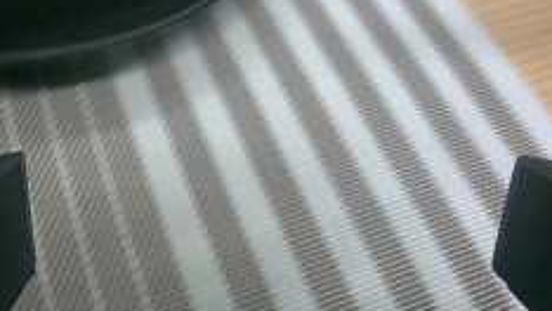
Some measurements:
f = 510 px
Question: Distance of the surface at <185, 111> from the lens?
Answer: I'd say 0.176m.

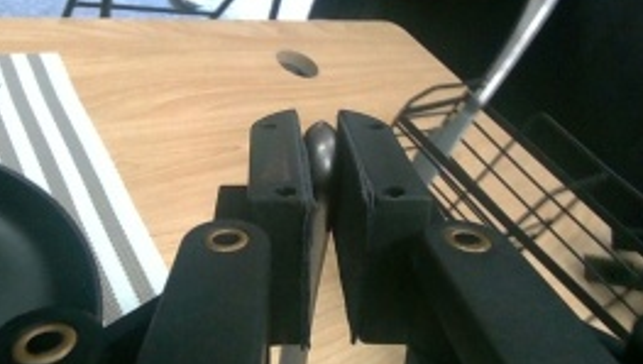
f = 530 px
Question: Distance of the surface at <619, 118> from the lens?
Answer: I'd say 1.331m.

